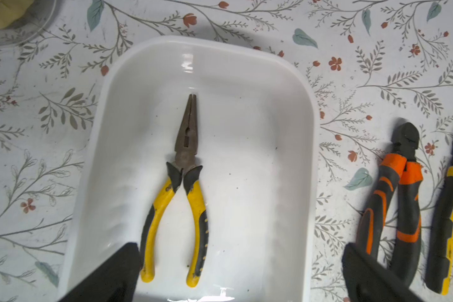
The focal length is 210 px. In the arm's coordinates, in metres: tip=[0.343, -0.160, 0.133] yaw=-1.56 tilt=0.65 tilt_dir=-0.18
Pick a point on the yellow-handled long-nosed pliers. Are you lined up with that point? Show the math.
Yellow-handled long-nosed pliers: pixel (184, 171)
Where the gripper would land if lowered straight down: (223, 208)
Error right in the picture ≈ -0.039 m
Error up in the picture ≈ 0.033 m
Picture right, in the arm's axes = (cos(yaw), sin(yaw)) = (cos(-1.56), sin(-1.56)) = (0.011, -1.000)
Picture up, in the arm's axes = (-sin(yaw), cos(yaw)) = (1.000, 0.011)
Move = error right * picture right + error up * picture up = -0.039 * (0.011, -1.000) + 0.033 * (1.000, 0.011) = (0.033, 0.039) m
Target = tip + move = (0.343, -0.160) + (0.033, 0.039) = (0.376, -0.121) m
Length of the move = sqrt(0.033^2 + 0.039^2) = 0.051 m
Lined up (within 0.02 m)? 0.051 >= 0.02, so no
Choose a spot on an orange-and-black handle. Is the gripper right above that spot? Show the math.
Orange-and-black handle: pixel (407, 248)
Where the gripper would land if lowered straight down: (223, 208)
Error right in the picture ≈ 0.182 m
Error up in the picture ≈ -0.037 m
Picture right, in the arm's axes = (cos(yaw), sin(yaw)) = (cos(-1.56), sin(-1.56)) = (0.011, -1.000)
Picture up, in the arm's axes = (-sin(yaw), cos(yaw)) = (1.000, 0.011)
Move = error right * picture right + error up * picture up = 0.182 * (0.011, -1.000) + (-0.037) * (1.000, 0.011) = (-0.035, -0.182) m
Target = tip + move = (0.343, -0.160) + (-0.035, -0.182) = (0.308, -0.342) m
Length of the move = sqrt((-0.035)^2 + (-0.182)^2) = 0.185 m
Lined up (within 0.02 m)? 0.185 >= 0.02, so no
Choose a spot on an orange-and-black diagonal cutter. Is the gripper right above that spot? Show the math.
Orange-and-black diagonal cutter: pixel (401, 175)
Where the gripper would land if lowered straight down: (223, 208)
Error right in the picture ≈ 0.182 m
Error up in the picture ≈ 0.029 m
Picture right, in the arm's axes = (cos(yaw), sin(yaw)) = (cos(-1.56), sin(-1.56)) = (0.011, -1.000)
Picture up, in the arm's axes = (-sin(yaw), cos(yaw)) = (1.000, 0.011)
Move = error right * picture right + error up * picture up = 0.182 * (0.011, -1.000) + 0.029 * (1.000, 0.011) = (0.031, -0.182) m
Target = tip + move = (0.343, -0.160) + (0.031, -0.182) = (0.374, -0.342) m
Length of the move = sqrt(0.031^2 + (-0.182)^2) = 0.185 m
Lined up (within 0.02 m)? 0.185 >= 0.02, so no
